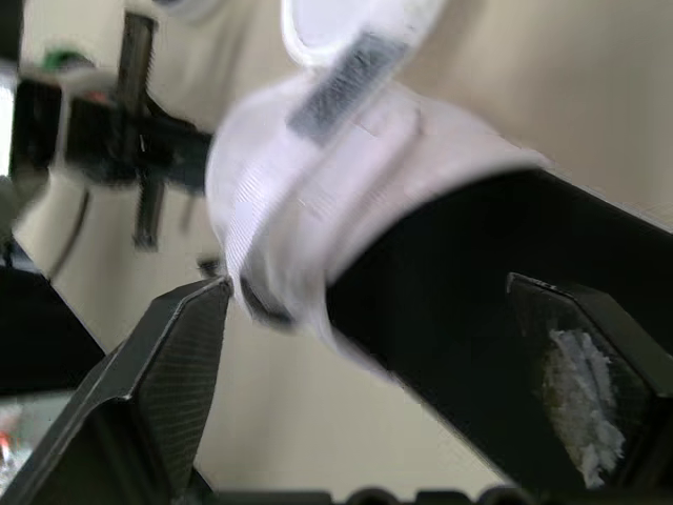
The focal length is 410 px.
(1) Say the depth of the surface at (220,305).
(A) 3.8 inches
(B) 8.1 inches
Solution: A
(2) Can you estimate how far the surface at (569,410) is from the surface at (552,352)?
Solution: 0.4 inches
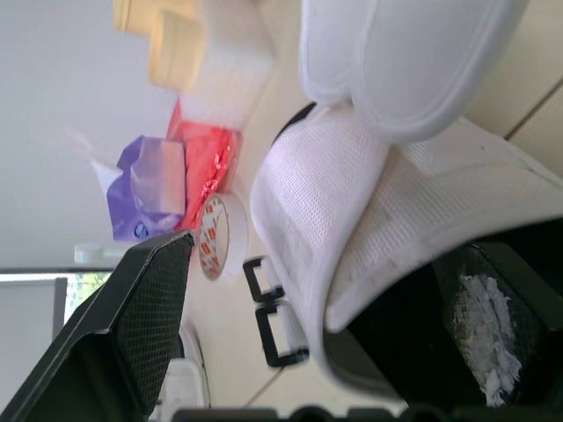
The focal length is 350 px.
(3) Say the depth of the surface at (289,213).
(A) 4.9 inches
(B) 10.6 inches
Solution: A
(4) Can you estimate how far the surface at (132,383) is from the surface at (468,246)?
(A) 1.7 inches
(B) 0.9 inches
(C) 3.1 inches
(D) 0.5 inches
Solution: C
